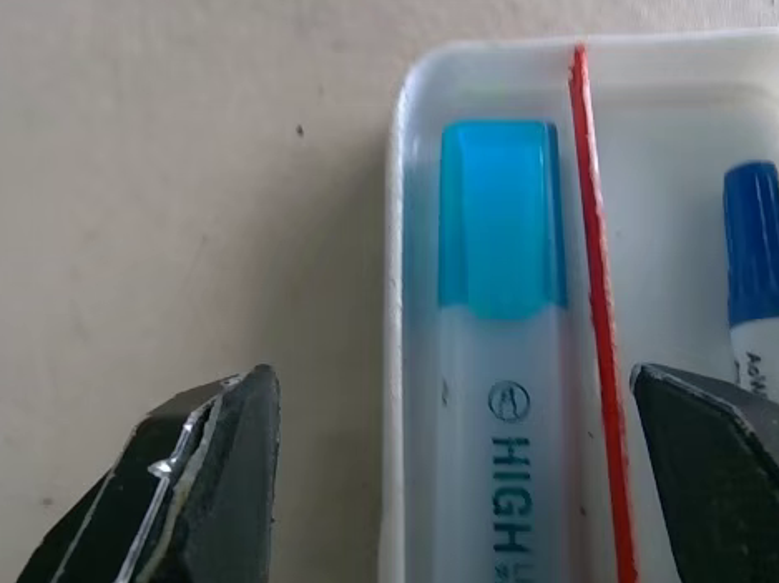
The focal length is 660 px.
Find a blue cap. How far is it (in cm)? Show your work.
Position in the image: (504, 220)
Edge pixels: (440, 220), (560, 220)
Size in pixels = 560 − 440 = 120 px
Real size ≈ 2.2 cm
Distance from the camera = focal length × real size / size in pixels = 660 × 2.2 / 120 = 12.1 cm
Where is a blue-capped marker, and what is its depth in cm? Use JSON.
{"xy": [766, 264], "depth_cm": 11.5}
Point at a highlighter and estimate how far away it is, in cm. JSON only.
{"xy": [504, 421], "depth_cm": 11.2}
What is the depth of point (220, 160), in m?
0.144
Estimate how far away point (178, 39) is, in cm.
15.5
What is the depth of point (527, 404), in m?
0.113
